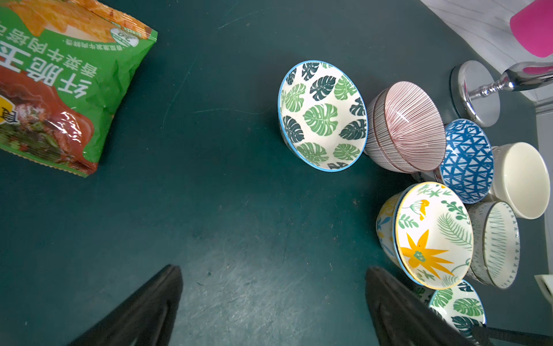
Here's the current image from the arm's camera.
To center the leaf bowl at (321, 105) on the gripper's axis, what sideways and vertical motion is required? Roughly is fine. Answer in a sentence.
The offset is 66 mm right and 40 mm up.
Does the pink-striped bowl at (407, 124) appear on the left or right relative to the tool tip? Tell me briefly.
Right, judging by the image.
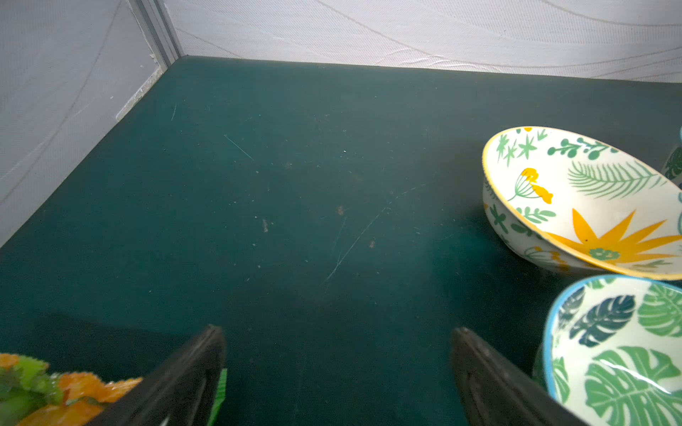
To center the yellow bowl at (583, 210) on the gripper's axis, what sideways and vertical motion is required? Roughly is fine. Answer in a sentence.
The offset is 192 mm right and 1 mm up.
